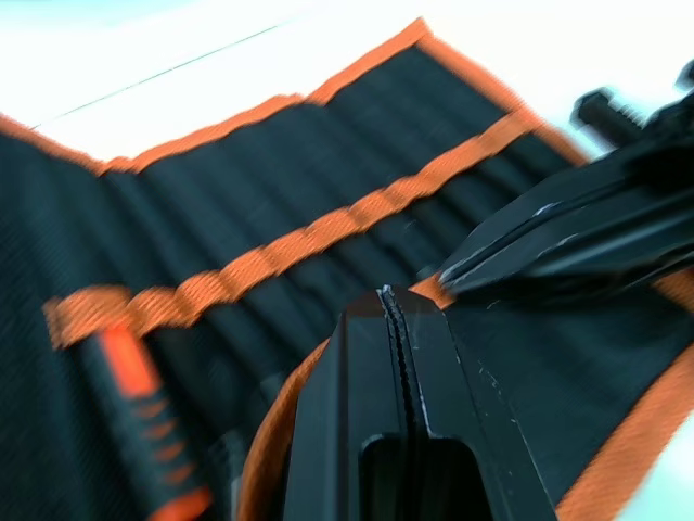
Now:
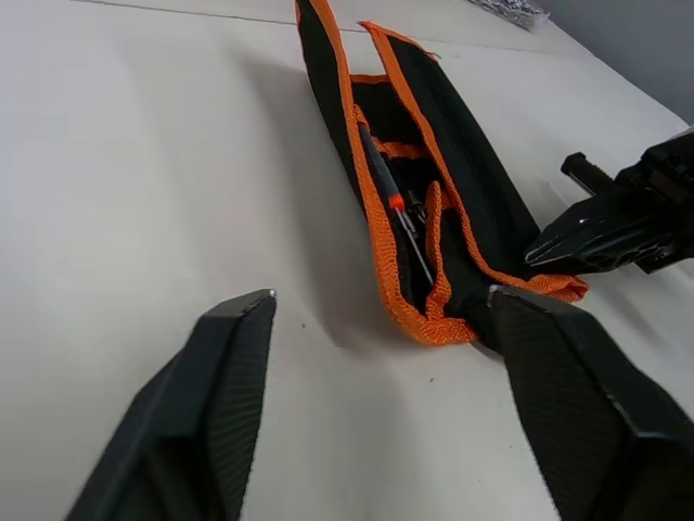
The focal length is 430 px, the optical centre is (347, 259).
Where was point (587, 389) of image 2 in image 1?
on the gripper
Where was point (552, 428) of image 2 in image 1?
on the gripper
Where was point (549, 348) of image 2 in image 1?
on the gripper
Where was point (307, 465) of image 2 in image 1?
out of view
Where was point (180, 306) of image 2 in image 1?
out of view
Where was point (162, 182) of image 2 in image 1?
out of view
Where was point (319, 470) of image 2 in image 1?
out of view
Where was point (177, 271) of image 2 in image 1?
out of view
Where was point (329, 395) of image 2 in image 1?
out of view
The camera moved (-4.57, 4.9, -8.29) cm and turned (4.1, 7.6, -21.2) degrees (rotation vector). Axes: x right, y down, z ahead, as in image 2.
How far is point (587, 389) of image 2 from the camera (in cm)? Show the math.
Same point in image 1: it moves with the camera, so can't triangulate
Depth by eye ≈ 6.2 cm
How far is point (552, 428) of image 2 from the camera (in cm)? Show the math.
Same point in image 1: it moves with the camera, so can't triangulate
Depth by eye ≈ 7.1 cm
